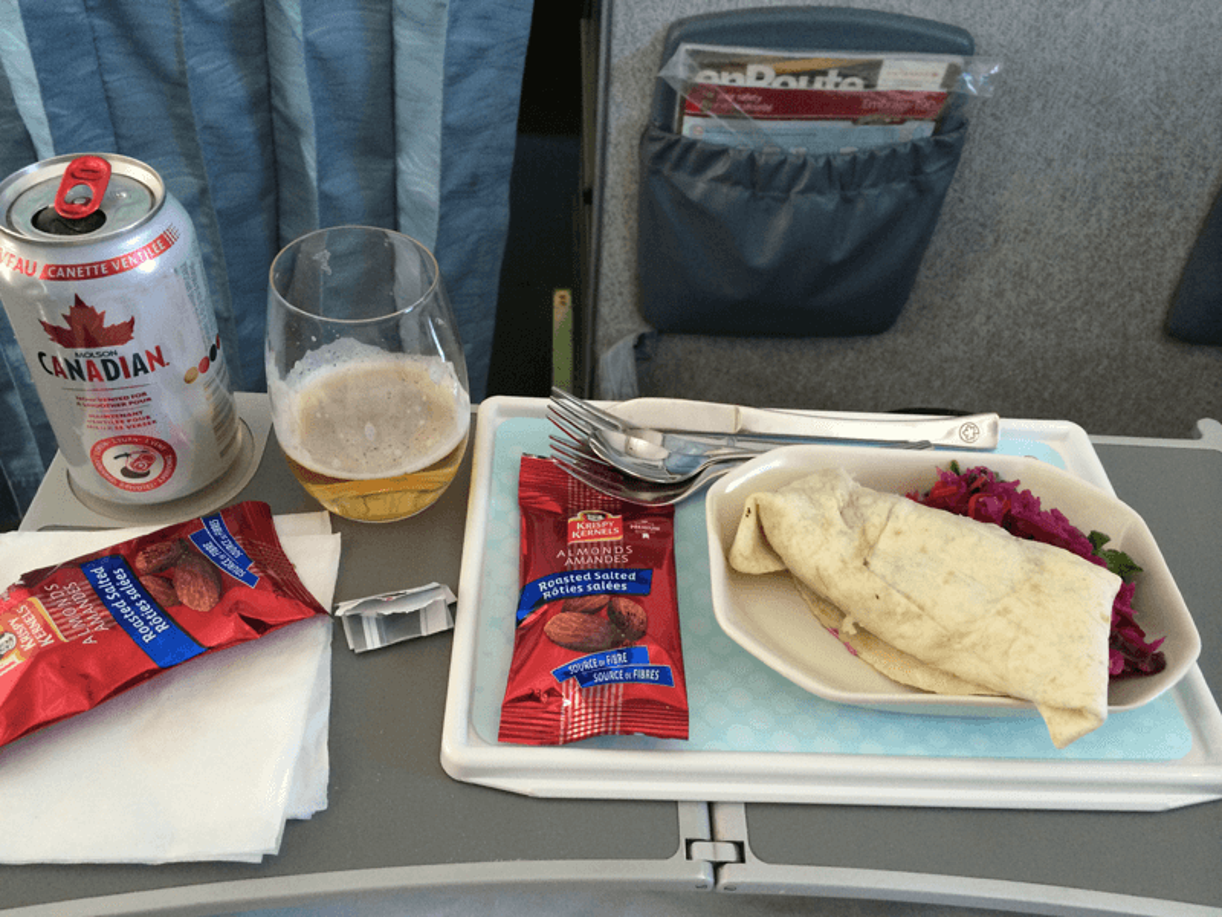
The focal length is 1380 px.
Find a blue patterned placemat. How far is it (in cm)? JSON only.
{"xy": [766, 693], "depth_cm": 46.0}
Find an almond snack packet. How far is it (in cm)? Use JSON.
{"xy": [591, 618], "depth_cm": 46.4}
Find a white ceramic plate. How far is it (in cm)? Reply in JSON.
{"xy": [898, 469], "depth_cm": 49.3}
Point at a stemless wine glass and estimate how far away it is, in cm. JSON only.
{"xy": [365, 373], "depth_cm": 47.6}
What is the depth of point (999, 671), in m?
0.43
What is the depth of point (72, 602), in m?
0.44
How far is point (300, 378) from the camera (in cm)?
47.1
